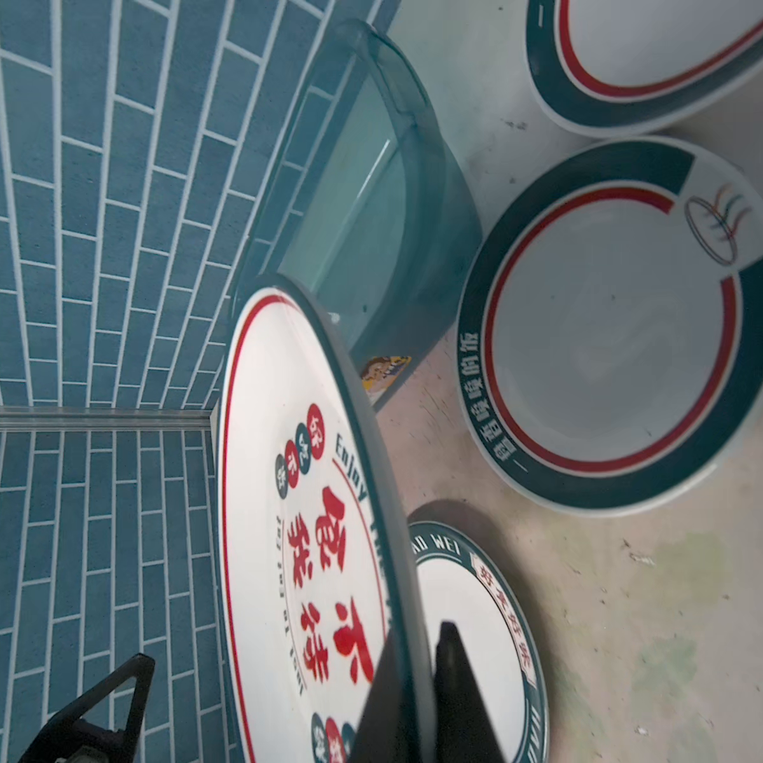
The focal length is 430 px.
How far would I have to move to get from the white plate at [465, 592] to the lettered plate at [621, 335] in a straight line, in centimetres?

19.7 centimetres.

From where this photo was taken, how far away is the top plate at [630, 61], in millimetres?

224 millimetres.

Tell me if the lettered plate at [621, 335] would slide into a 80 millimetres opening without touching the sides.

No.

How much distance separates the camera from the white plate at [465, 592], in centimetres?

31.1 centimetres.

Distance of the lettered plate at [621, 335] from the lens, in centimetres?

23.0 centimetres.

